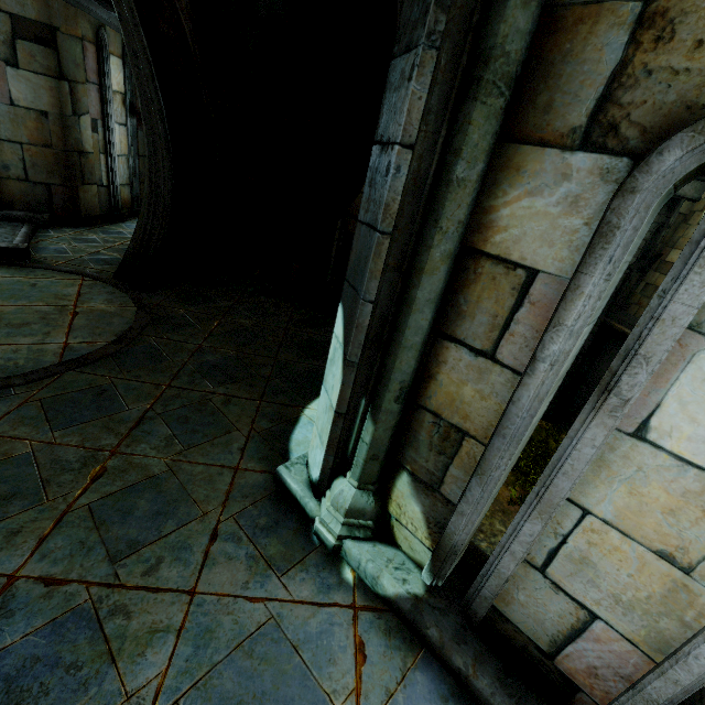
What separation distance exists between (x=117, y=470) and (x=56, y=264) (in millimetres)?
4798

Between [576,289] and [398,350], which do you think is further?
[398,350]

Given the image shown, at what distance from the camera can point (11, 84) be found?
611 cm

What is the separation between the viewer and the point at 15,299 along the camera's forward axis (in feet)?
14.5

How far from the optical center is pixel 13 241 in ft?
19.3

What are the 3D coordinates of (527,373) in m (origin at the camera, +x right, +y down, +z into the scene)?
(0.77, 0.09, 1.55)

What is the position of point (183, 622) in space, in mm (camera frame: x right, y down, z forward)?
(-901, 1441, 1879)

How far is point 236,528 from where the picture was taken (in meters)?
2.40

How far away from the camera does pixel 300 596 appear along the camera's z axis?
2115mm

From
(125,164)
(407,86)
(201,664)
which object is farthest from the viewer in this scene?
(125,164)

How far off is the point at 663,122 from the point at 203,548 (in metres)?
3.00

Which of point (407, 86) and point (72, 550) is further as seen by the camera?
point (72, 550)

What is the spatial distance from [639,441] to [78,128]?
9890 mm

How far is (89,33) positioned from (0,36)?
1.55 meters

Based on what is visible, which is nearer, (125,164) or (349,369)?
(349,369)

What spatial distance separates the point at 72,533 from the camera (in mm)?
2148

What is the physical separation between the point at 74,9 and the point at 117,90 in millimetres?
1576

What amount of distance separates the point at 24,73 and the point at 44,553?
8.27 m

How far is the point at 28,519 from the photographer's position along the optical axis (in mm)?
2166

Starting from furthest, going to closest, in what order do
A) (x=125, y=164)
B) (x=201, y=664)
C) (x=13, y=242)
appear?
1. (x=125, y=164)
2. (x=13, y=242)
3. (x=201, y=664)

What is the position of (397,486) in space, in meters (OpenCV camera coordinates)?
(0.29, 0.86, 2.28)

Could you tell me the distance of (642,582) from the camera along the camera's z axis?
57.2 inches

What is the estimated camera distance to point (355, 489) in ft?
7.67
